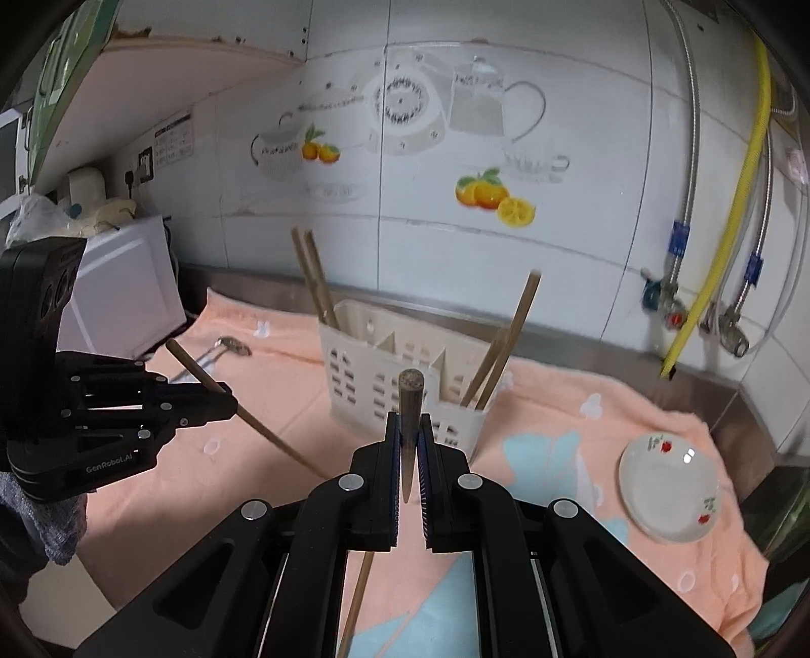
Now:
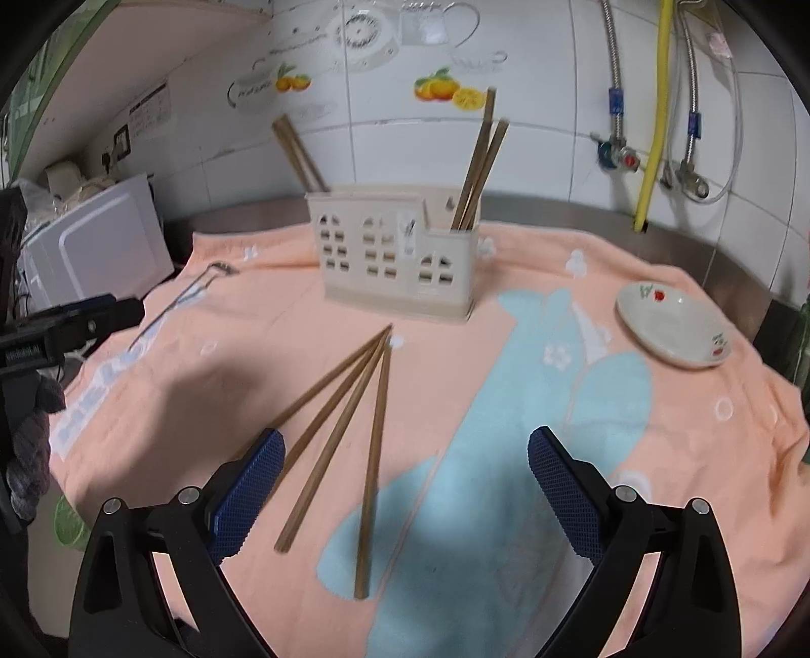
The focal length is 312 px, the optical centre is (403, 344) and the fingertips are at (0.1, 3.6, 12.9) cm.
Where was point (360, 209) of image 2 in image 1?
[372, 361]
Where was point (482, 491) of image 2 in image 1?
[437, 651]
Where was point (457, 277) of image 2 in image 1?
[462, 443]
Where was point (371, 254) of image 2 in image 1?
[380, 403]
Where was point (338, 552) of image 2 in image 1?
out of view
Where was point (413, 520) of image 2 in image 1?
out of view
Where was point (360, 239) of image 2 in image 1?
[369, 386]
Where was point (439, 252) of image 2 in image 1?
[447, 422]
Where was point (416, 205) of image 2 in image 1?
[431, 372]
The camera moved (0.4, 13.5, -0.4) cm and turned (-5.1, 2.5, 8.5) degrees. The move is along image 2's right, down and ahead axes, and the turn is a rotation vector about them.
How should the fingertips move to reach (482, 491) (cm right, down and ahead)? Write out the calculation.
Same point in image 1: (437, 651)
Lens distortion: too large to triangulate
Estimated depth ~ 19.6 cm
Right of the camera ~ 5.5 cm
Down from the camera ~ 10.3 cm
Offset = (right, down, depth) - fingertips = (5.5, 10.3, 19.6) - (0.1, 3.6, 12.9) = (5.4, 6.7, 6.7) cm
Is that point where the fingertips would close? no
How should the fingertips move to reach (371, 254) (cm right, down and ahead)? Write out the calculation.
Same point in image 1: (380, 403)
Lens distortion: small
With the camera's turn undone = (380, 403) rotated by (5.1, -2.5, -8.5) degrees = (374, 379)
Disparity in y = 379 - 254 = 125 px
Pixels from centre = 379 - 344 = 35 px
Depth = (focal length * move down - pixels from centre * move ahead) / disparity = (312 * 13.5 - 35 * (-0.4)) / 125 = (4212 - (-14)) / 125 = 4226 / 125 = 33.8 cm
Right of the camera ~ -3.6 cm
Down from the camera ~ -10.1 cm
Offset = (right, down, depth) - fingertips = (-3.6, -10.1, 33.8) - (0.1, 3.6, 12.9) = (-3.7, -13.7, 20.9) cm
Is that point where the fingertips would close? no
